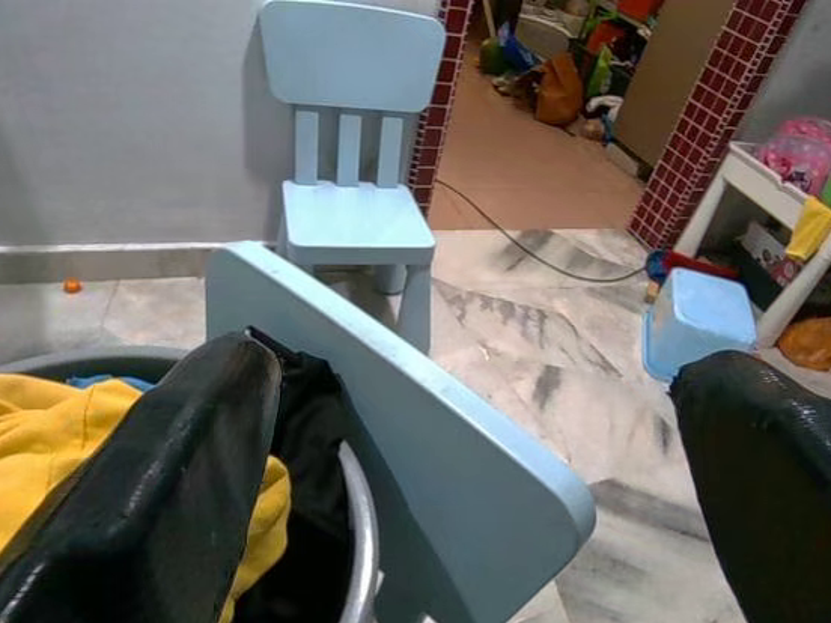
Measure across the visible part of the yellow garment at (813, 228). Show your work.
Physical span ≈ 14.3 cm
Opposite edges: (800, 261), (823, 204)
Apparent span = sqrt((823 - 800)^2 + (261 - 204)^2) = 61 px
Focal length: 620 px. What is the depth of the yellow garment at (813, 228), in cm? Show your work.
Distance from the camera = focal length * physical span / apparent span = 620 * 14.3 / 61 = 145.3 cm
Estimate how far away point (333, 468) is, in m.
0.42
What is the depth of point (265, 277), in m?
0.48
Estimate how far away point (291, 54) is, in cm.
118.2
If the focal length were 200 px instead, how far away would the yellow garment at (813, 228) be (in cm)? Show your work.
Distance from the camera = focal length * physical span / apparent span = 200 * 14.3 / 61 = 46.9 cm
